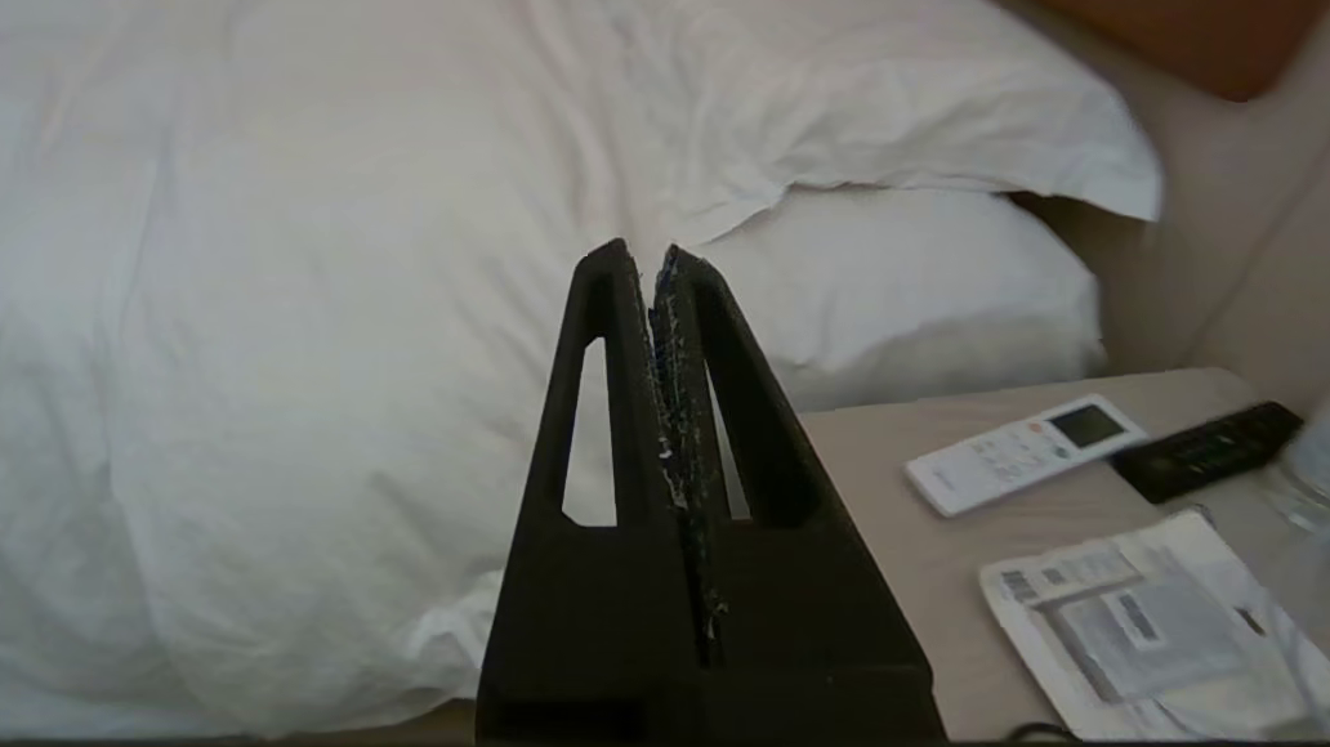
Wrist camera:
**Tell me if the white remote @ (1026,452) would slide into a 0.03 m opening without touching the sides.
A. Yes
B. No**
B

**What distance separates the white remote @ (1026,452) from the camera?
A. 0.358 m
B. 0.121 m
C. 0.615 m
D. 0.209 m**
C

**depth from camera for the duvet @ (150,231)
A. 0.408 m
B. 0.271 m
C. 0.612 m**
C

